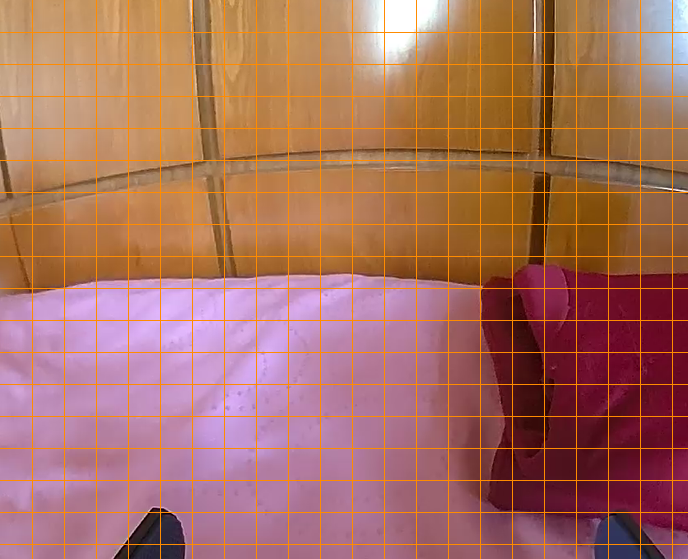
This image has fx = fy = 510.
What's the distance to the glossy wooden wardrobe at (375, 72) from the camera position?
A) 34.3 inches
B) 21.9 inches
B) 21.9 inches
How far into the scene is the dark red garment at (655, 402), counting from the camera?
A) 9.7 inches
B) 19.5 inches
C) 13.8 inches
A) 9.7 inches
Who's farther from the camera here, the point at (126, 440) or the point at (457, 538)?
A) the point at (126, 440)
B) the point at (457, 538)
A) the point at (126, 440)
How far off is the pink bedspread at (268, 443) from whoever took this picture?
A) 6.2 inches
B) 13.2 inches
B) 13.2 inches
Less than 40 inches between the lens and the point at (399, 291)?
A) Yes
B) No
A) Yes
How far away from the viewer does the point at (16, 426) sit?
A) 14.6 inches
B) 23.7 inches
A) 14.6 inches
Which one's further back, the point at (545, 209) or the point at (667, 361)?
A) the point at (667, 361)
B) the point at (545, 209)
B) the point at (545, 209)
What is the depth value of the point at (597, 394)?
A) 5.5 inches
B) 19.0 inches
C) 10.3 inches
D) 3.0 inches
C) 10.3 inches
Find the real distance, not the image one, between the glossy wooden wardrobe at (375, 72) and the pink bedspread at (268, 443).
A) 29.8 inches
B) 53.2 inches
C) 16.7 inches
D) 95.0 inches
C) 16.7 inches
